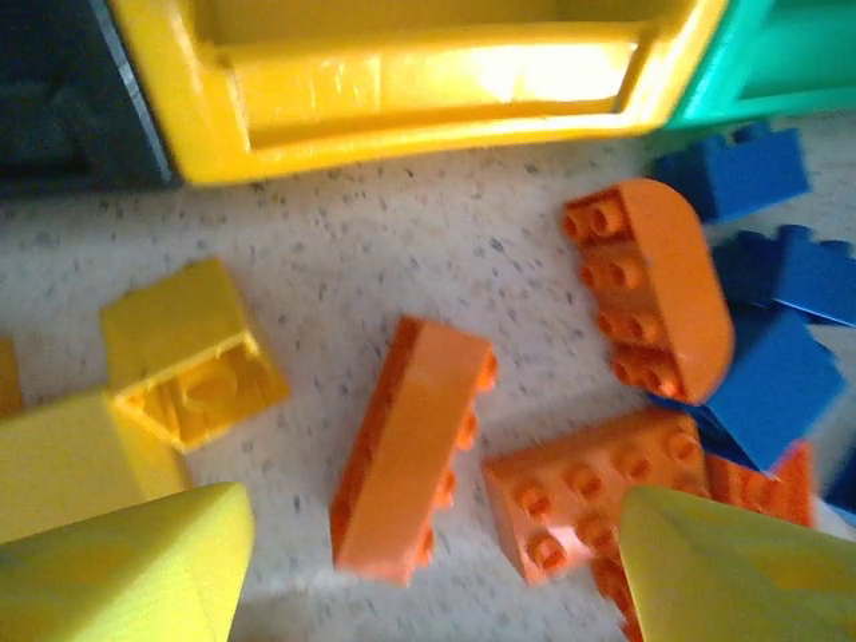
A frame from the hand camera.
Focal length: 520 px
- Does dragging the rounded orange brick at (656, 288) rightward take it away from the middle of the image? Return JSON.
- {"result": "yes"}
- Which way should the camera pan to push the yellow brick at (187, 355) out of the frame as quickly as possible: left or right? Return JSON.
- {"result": "right"}
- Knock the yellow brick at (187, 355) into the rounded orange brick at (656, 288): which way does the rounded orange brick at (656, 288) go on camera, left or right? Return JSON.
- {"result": "right"}
